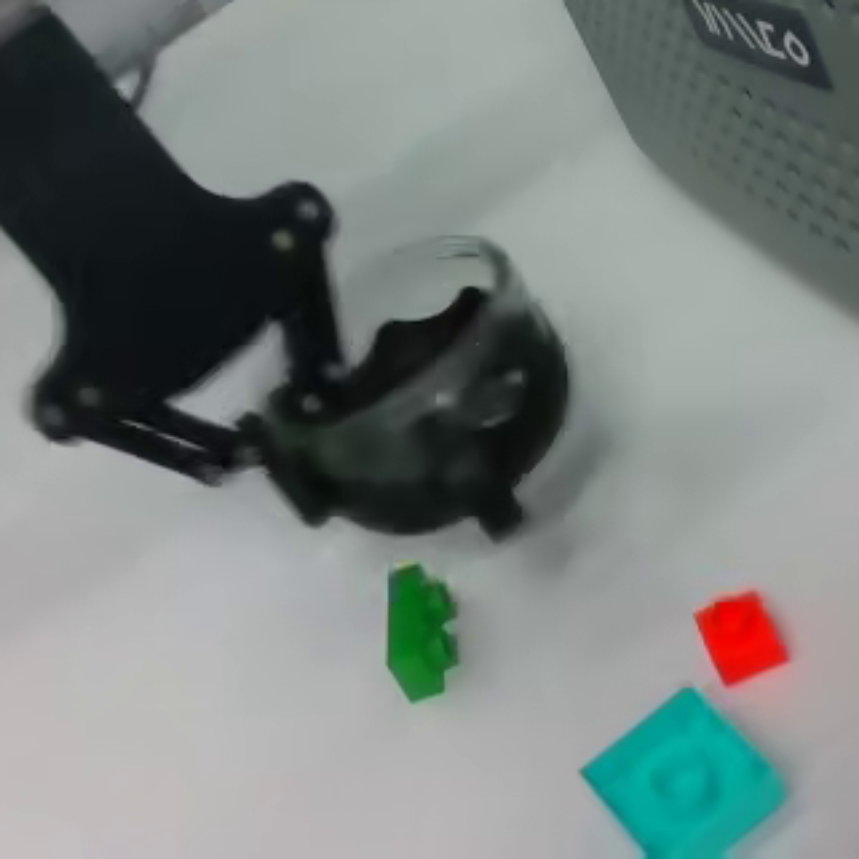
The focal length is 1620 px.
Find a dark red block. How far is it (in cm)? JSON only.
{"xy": [742, 638], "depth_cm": 37.5}
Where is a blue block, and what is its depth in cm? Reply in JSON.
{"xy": [681, 780], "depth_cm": 35.0}
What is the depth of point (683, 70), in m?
0.447
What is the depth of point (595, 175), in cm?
56.3
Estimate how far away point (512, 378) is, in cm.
40.4
